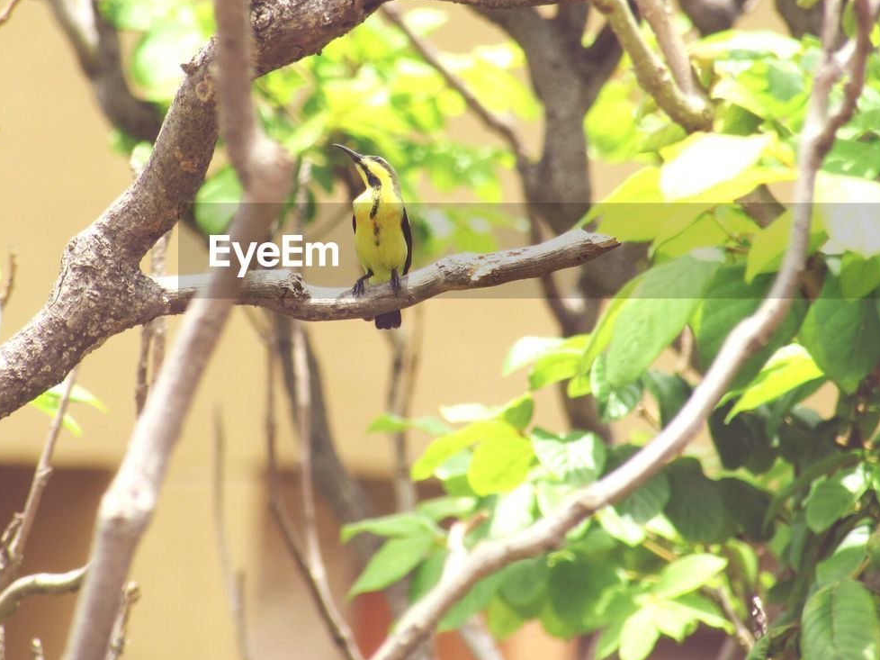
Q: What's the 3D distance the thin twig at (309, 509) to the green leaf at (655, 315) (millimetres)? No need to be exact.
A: around 427 millimeters
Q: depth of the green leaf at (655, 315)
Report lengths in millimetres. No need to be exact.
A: around 900 millimeters
